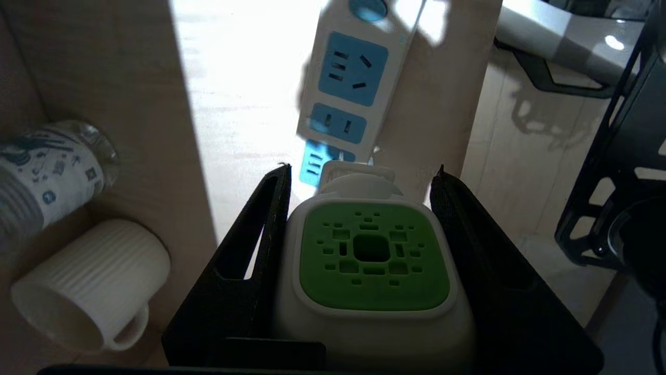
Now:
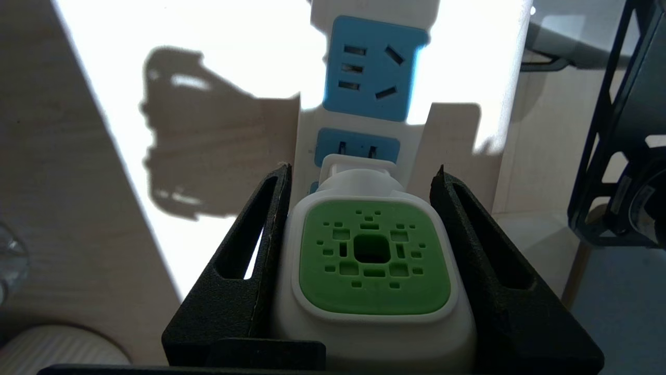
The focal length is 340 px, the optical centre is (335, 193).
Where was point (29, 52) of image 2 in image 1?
[149, 29]
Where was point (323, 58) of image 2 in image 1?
[320, 57]
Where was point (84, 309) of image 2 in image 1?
[147, 213]
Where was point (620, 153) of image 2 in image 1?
[608, 179]
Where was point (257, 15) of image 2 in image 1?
[290, 24]
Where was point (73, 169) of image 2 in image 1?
[159, 109]
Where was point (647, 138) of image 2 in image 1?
[636, 169]
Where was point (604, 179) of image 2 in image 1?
[591, 200]
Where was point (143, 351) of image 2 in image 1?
[180, 255]
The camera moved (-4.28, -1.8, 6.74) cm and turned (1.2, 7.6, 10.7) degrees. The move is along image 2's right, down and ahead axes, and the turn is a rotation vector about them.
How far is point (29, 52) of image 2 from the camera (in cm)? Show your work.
Same point in image 1: (149, 29)
Lens distortion: small
With the camera's turn undone = (149, 29) rotated by (-1.2, -7.6, -10.7) degrees = (58, 68)
Parallax in x = 58 - 29 = 29 px
Pixels from centre = 58 - 335 = -277 px
Depth = (focal length * move right - pixels from centre * move ahead) / parallax = (340 * (-4.28) - (-277) * 6.74) / 29 = (-1455.2 - (-1866.98)) / 29 = 411.78 / 29 = 14.2 cm
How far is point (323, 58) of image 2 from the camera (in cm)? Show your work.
Same point in image 1: (320, 57)
Lens distortion: small
With the camera's turn undone = (320, 57) rotated by (-1.2, -7.6, -10.7) degrees = (250, 72)
Parallax in x = 250 - 323 = -73 px
Pixels from centre = 250 - 335 = -85 px
Depth = (focal length * move right - pixels from centre * move ahead) / parallax = (340 * (-4.28) - (-85) * 6.74) / (-73) = (-1455.2 - (-572.9)) / (-73) = -882.3 / (-73) = 12.1 cm
